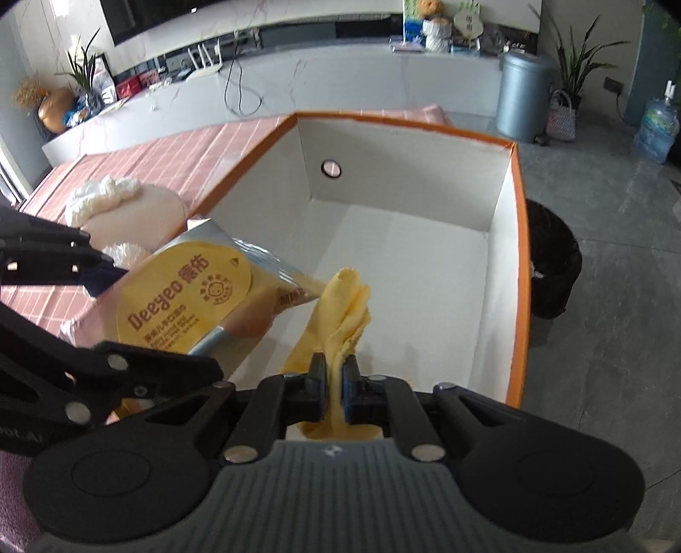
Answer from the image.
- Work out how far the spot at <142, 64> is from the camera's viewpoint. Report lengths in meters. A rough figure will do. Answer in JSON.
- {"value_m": 1.41}
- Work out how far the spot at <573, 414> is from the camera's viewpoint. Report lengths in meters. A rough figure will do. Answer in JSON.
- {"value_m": 0.55}
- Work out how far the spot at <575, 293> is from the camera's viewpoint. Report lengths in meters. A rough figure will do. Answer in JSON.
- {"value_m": 0.72}
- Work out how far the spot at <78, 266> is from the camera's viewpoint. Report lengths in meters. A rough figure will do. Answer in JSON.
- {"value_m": 0.12}
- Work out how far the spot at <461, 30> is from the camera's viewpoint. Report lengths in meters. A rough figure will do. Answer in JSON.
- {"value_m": 1.09}
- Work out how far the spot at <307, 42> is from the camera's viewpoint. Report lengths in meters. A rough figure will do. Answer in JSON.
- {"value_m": 1.35}
